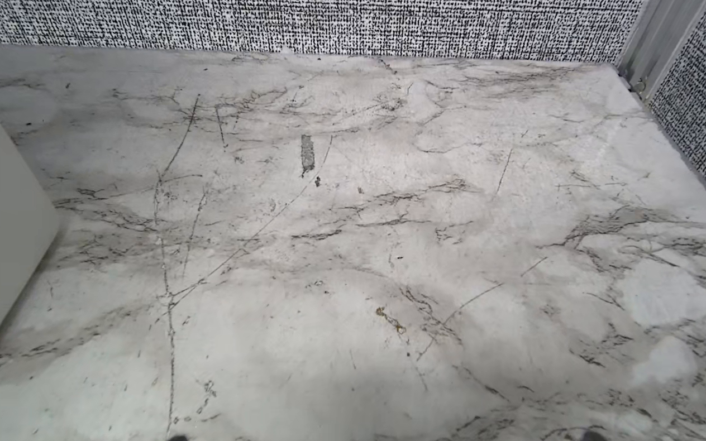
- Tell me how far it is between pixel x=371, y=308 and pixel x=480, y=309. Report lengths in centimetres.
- ~5.9 cm
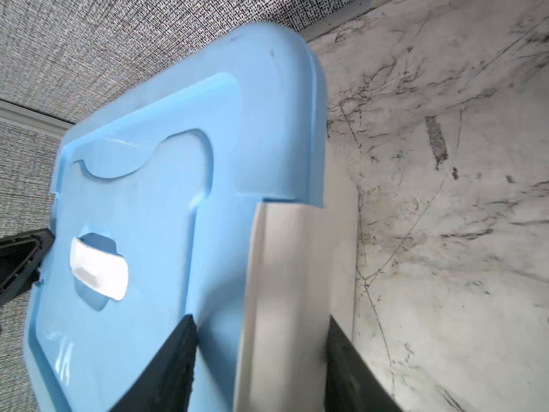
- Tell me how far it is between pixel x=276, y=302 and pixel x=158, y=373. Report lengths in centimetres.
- ~3.8 cm
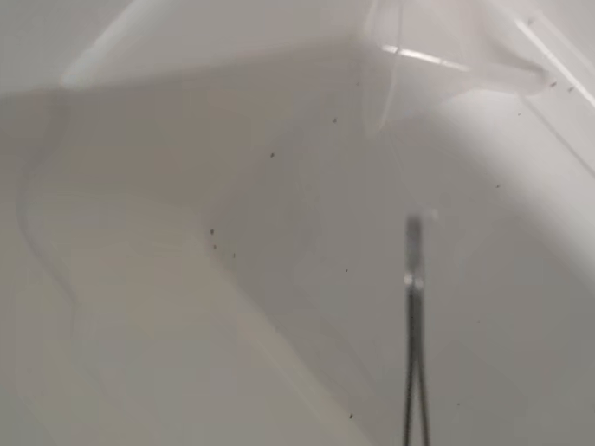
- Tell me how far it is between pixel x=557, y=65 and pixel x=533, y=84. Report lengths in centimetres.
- ~1.4 cm
